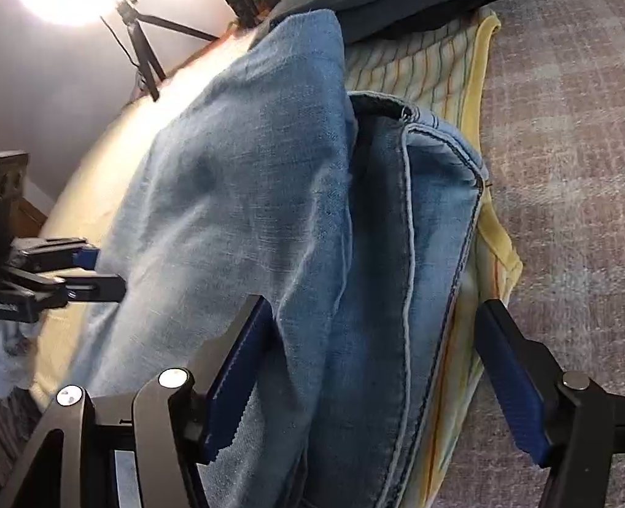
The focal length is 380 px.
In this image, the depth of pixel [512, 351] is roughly 8 centimetres.
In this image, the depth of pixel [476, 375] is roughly 11 centimetres.
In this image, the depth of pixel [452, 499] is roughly 10 centimetres.
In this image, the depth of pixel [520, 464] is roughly 9 centimetres.
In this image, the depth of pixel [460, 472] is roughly 10 centimetres.
